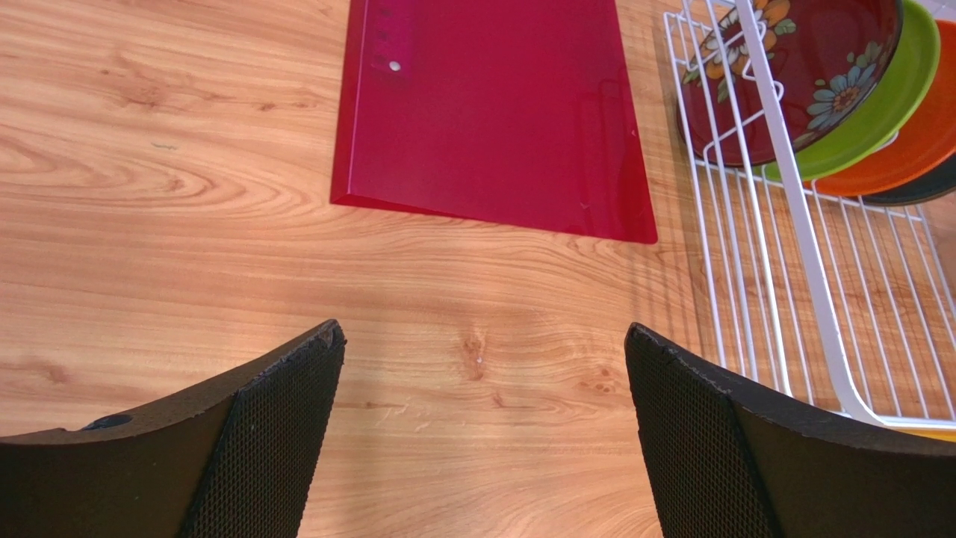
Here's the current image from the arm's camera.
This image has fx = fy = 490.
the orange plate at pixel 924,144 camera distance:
14.8 inches
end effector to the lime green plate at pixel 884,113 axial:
9.4 inches
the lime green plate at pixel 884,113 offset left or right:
Right: 11.5 inches
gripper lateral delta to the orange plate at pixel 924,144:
Right: 13.5 inches
